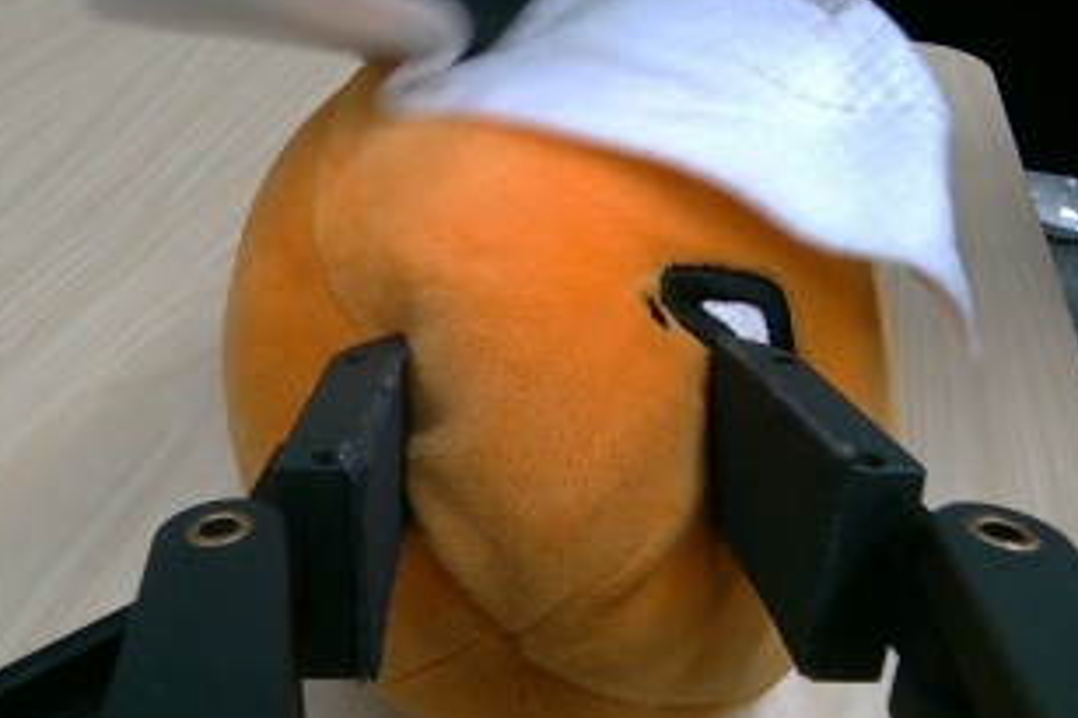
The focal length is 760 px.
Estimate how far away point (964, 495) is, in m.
0.182
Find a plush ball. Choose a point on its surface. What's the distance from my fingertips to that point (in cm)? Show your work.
Where the fingertips would meet: pixel (562, 390), depth ≈ 11.2 cm
Plush ball: pixel (491, 239), depth ≈ 9.1 cm
Forward = object depth - fingertip depth = 9.1 - 11.2 = -2.1 cm
Right of the fingertips ≈ -1.0 cm
Down from the fingertips ≈ -1.9 cm
Total distance = sqrt(forward^2 + right^2 + down^2) = sqrt((-2.1)^2 + (-1.0)^2 + (-1.9)^2) = 3.0 cm
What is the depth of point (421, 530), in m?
0.091
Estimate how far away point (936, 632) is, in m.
0.065
